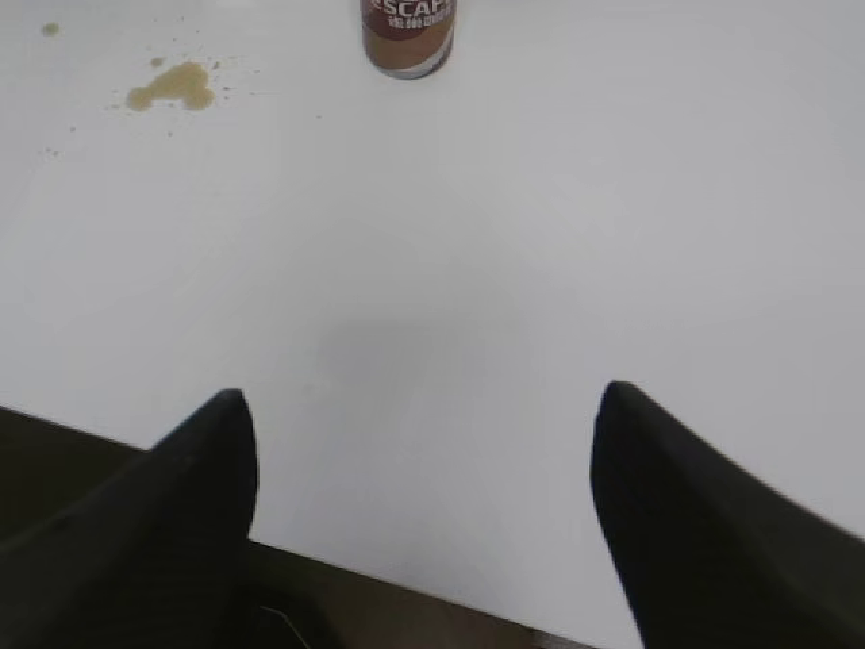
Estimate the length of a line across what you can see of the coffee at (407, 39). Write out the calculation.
Real size: about 5.4 cm
Edge pixels: (362, 39), (453, 39)
Apparent size = 453 - 362 = 91 px
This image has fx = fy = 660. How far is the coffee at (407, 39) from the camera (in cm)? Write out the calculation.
Depth = focal length * real size / apparent size = 660 * 5.4 / 91 = 39.2 cm
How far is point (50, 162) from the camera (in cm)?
38.2
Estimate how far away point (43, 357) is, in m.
0.339
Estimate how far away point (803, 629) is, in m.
0.059
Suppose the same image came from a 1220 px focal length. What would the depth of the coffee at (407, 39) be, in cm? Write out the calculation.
Depth = focal length * real size / apparent size = 1220 * 5.4 / 91 = 72.4 cm
